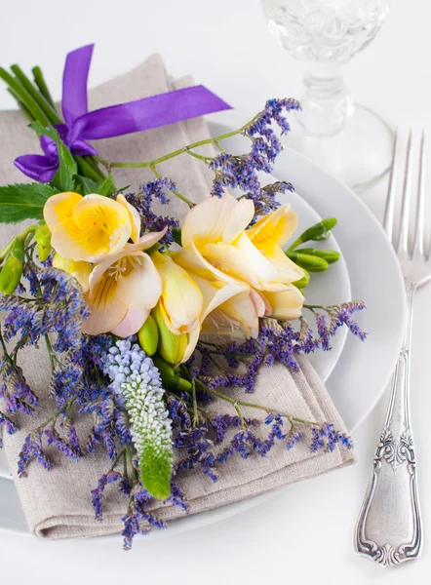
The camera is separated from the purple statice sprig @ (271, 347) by 49.5 cm.
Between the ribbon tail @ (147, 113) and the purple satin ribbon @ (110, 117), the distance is 2.0 cm.
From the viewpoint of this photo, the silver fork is 51.8 cm away.
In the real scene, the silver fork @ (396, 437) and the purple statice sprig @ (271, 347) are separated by 7.5 cm, point to point.
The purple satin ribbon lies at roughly 59.9 cm from the camera.
